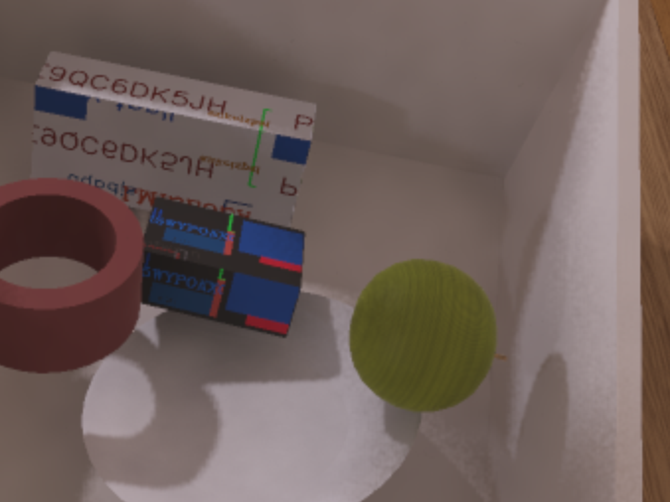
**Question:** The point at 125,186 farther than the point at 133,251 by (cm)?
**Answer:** Approximately 14.9 centimeters.

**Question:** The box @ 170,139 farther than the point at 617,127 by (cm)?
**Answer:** Approximately 12.1 centimeters.

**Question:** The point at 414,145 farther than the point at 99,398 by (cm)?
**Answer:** Approximately 16.9 centimeters.

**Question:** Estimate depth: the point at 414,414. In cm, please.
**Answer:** Approximately 66.2 centimeters.

